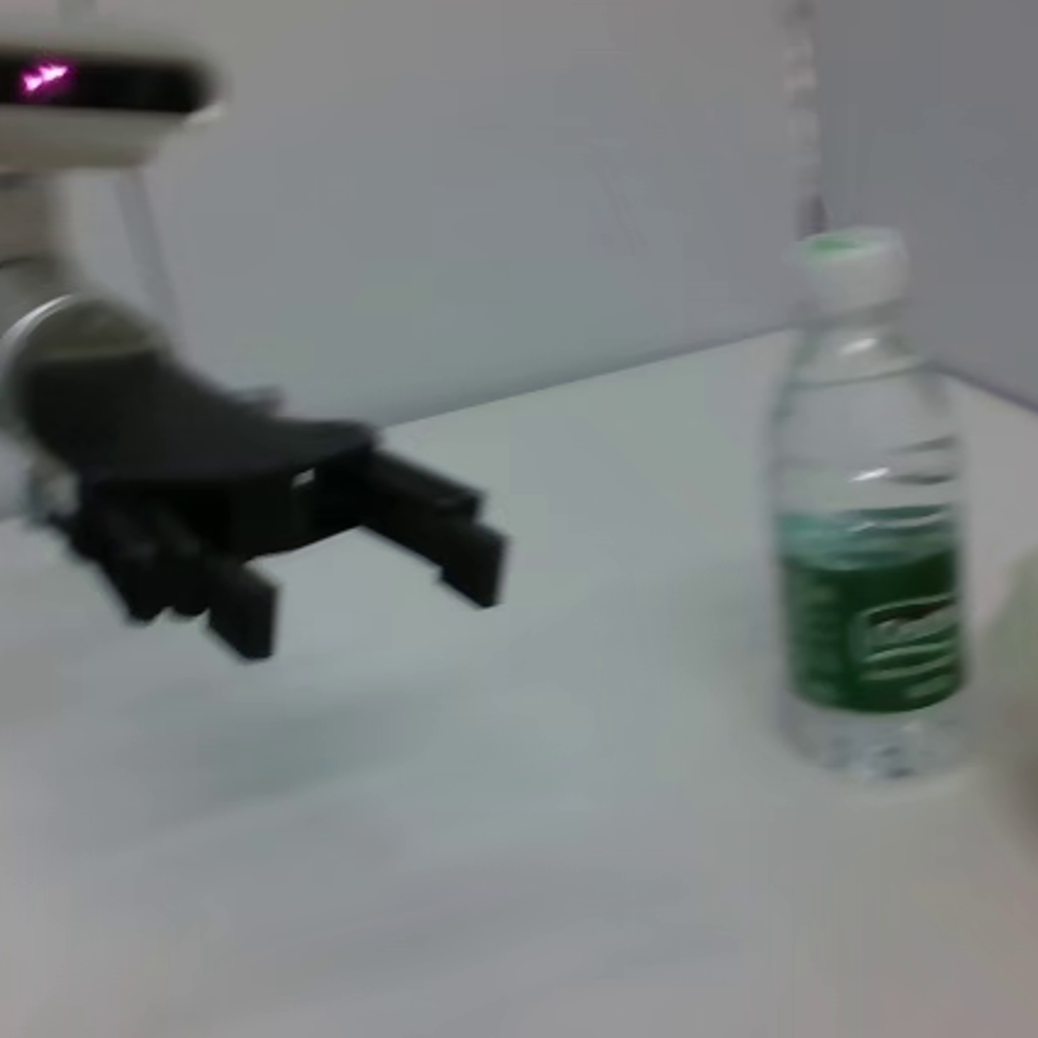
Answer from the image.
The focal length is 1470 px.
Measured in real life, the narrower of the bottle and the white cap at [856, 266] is the white cap.
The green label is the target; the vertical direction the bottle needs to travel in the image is down.
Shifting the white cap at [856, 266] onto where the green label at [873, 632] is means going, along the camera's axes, 15 millimeters to the right, 108 millimeters down and 35 millimeters forward.
